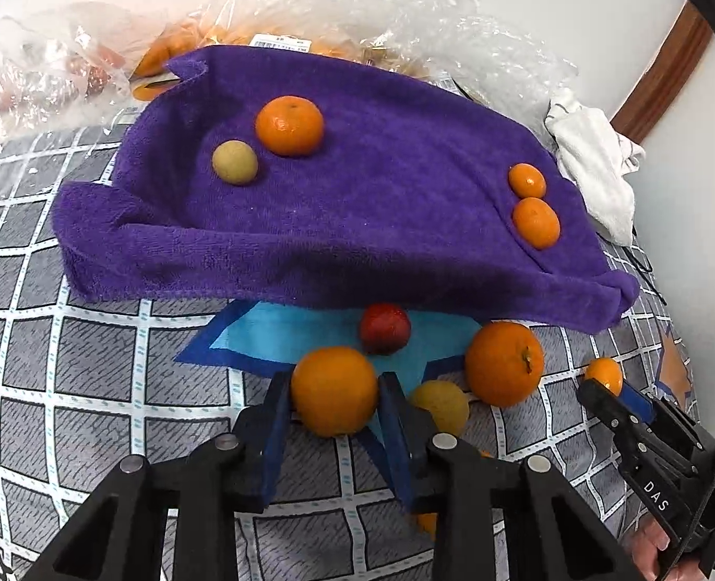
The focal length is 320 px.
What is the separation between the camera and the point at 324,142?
199mm

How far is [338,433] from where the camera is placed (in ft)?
0.359

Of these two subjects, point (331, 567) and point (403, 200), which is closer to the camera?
point (331, 567)

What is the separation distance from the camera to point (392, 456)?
0.279 ft

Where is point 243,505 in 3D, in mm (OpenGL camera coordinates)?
(-26, -51, -61)

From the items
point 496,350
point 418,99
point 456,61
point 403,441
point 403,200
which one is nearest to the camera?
point 403,441

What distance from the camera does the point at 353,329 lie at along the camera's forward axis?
0.481ft

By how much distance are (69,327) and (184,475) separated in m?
0.096

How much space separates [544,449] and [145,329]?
0.216m

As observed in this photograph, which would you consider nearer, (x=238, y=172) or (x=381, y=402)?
(x=381, y=402)

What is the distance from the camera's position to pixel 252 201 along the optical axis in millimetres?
158

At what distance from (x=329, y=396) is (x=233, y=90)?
22.9 centimetres

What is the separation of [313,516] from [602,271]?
258 mm

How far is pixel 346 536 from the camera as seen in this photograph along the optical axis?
10.0cm

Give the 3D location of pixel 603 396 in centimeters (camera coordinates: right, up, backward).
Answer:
(15.7, -6.5, -15.1)

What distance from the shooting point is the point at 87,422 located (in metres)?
0.084

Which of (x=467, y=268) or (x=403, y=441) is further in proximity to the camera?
(x=467, y=268)

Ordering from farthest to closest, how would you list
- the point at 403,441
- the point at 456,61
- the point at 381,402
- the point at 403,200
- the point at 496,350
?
the point at 456,61
the point at 403,200
the point at 496,350
the point at 381,402
the point at 403,441

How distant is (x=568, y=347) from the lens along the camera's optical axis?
0.193m

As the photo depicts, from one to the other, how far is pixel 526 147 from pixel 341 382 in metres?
0.307

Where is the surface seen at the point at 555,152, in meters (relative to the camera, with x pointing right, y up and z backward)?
(0.269, 0.186, -0.345)

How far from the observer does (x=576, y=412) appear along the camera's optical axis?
0.548 ft

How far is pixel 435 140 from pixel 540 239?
0.397 ft
